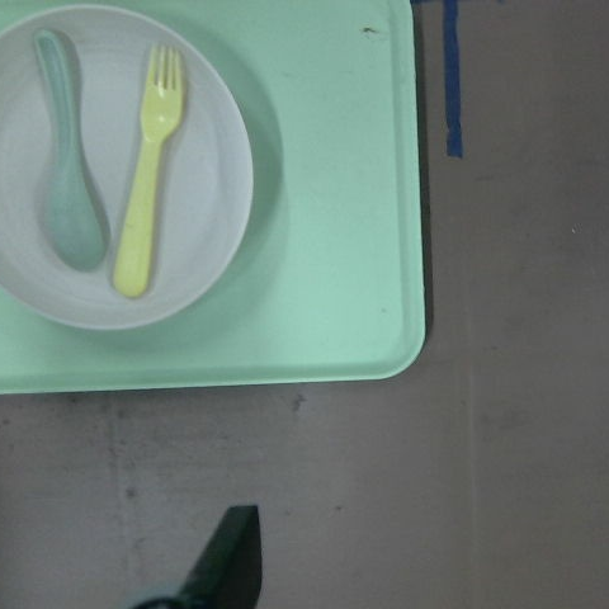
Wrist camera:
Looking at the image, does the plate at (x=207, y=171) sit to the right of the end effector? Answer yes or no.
no
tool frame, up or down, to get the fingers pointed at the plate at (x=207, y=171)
Move up.
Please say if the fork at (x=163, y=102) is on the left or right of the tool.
I'd say left.
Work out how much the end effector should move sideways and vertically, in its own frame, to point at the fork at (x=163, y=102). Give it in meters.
It's 0.160 meters to the left and 0.165 meters up.
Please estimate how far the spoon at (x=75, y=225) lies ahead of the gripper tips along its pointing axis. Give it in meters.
It's 0.239 meters.
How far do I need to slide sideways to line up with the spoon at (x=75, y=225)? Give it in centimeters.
Should be 22.5 centimeters to the left.
